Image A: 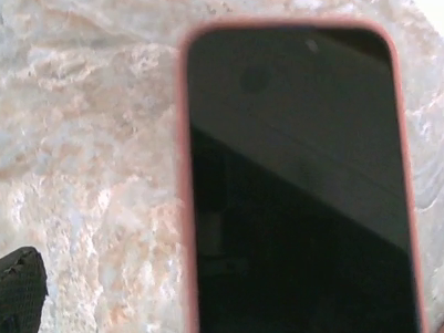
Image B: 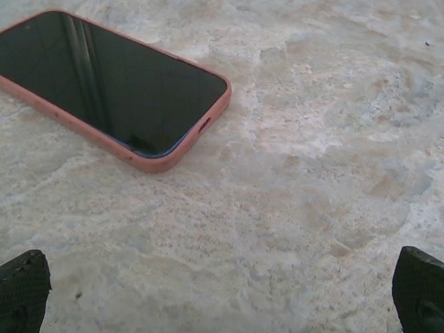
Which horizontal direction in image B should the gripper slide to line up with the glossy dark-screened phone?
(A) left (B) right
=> A
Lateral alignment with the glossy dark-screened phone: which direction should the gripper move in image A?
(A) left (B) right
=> B
